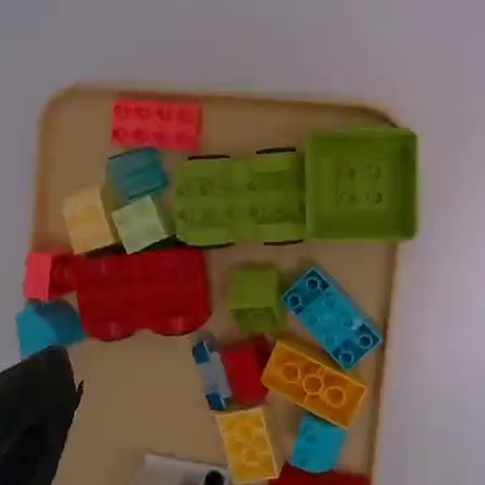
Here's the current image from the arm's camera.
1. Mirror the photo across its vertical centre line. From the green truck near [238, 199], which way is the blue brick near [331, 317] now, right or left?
left
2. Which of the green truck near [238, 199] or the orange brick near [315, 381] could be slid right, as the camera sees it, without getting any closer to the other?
the orange brick
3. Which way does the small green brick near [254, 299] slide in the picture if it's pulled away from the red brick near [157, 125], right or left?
right
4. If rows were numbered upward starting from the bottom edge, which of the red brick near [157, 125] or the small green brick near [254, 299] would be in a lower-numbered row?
the small green brick
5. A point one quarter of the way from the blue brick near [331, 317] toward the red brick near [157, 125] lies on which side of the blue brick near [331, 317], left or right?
left
